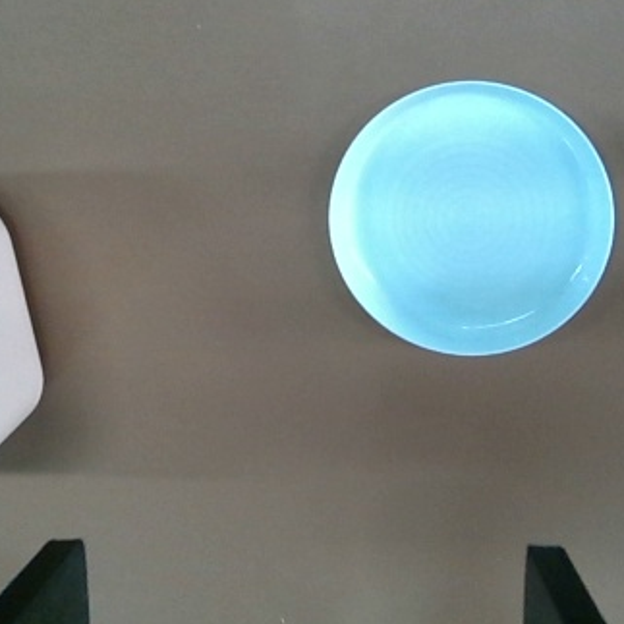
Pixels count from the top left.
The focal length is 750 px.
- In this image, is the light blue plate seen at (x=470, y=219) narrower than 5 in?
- No.
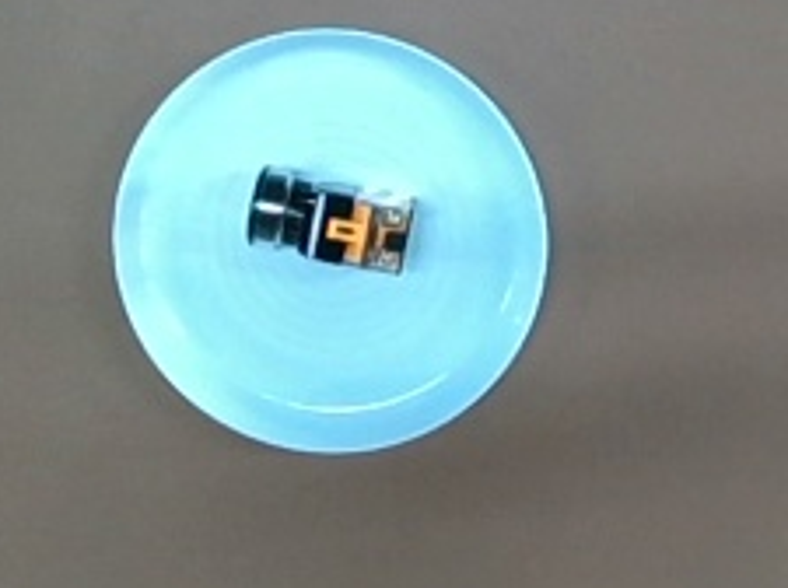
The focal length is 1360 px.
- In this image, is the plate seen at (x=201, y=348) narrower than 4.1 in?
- No.
